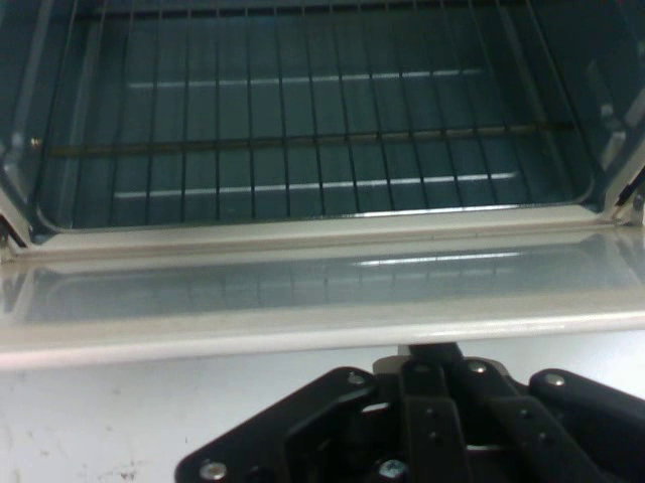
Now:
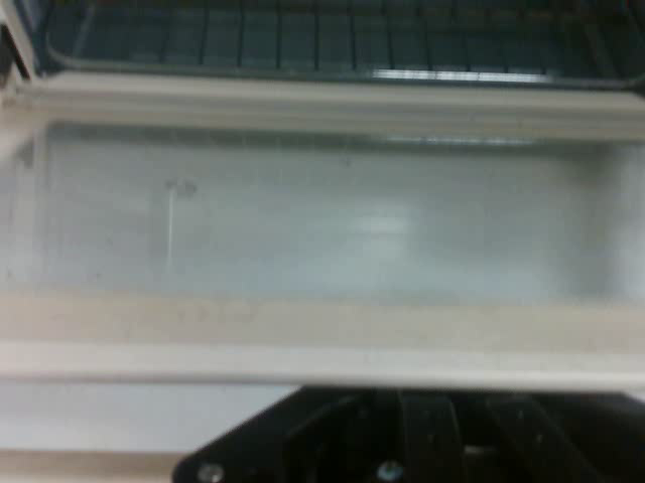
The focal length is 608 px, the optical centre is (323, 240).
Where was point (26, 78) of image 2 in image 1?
[23, 247]
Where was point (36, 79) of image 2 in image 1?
[33, 245]
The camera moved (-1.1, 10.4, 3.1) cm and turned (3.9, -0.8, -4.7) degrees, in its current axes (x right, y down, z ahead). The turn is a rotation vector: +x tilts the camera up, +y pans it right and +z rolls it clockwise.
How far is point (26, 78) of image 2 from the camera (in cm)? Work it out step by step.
Same point in image 1: (23, 247)
Lens distortion: small
Corrected for the turn = (23, 247) rotated by (-3.9, 0.8, 4.7) degrees = (32, 264)
Disparity in y = 264 − 78 = 186 px
Pixels from centre = 264 − 240 = 24 px
Depth = (focal length × move down − pixels from centre × move ahead) ÷ disparity = (608 × 10.4 − 24 × 3.1) ÷ 186 = (6323.2 − 74.4) ÷ 186 = 6248.8 ÷ 186 = 33.6 cm
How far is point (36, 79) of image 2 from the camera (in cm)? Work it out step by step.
Same point in image 1: (33, 245)
Lens distortion: small
Corrected for the turn = (33, 245) rotated by (-3.9, 0.8, 4.7) degrees = (42, 263)
Disparity in y = 263 − 79 = 184 px
Pixels from centre = 263 − 240 = 23 px
Depth = (focal length × move down − pixels from centre × move ahead) ÷ disparity = (608 × 10.4 − 23 × 3.1) ÷ 184 = (6323.2 − 71.3) ÷ 184 = 6251.9 ÷ 184 = 34.0 cm
